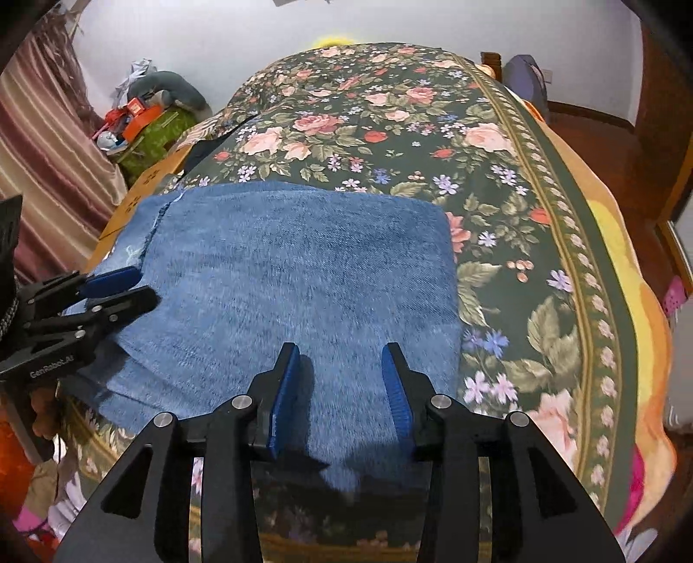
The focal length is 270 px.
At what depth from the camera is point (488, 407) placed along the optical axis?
0.380 feet

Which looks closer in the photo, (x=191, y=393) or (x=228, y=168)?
(x=191, y=393)

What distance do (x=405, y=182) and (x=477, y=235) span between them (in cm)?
9.4

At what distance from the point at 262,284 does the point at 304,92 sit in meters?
0.484

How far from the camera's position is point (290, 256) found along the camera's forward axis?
0.157 m

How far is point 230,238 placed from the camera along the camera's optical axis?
0.564 feet

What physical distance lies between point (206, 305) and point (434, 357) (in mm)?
132

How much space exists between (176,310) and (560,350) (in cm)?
24.0

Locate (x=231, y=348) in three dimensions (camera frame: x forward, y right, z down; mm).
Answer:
(133, -58, 32)

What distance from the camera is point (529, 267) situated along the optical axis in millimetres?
149

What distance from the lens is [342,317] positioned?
140 millimetres

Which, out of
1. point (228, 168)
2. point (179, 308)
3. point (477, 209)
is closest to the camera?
point (179, 308)

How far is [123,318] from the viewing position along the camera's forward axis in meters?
0.137

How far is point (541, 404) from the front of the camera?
10.7 centimetres

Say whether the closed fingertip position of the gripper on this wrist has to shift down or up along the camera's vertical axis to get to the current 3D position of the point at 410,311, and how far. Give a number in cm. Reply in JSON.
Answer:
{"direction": "up", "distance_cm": 2.4}

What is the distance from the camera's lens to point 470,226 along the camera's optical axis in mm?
186

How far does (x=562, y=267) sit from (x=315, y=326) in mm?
172

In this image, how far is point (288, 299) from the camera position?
0.145 metres

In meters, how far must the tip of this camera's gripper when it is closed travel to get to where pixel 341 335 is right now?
0.013

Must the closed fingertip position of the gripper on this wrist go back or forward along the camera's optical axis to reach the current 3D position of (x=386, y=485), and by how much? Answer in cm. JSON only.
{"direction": "back", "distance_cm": 3.4}

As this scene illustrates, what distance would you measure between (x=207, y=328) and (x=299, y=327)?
0.182 ft

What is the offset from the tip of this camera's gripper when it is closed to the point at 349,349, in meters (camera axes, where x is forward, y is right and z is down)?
(0.001, 0.004, -0.006)

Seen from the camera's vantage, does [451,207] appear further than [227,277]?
Yes

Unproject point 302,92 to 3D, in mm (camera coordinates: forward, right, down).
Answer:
(430, -74, -392)

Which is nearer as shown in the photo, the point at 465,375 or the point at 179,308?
the point at 465,375

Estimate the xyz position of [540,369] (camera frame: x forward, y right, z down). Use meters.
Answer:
(0.116, 0.114, 0.046)

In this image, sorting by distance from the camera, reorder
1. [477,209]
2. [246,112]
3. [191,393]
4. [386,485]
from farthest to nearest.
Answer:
1. [246,112]
2. [477,209]
3. [191,393]
4. [386,485]
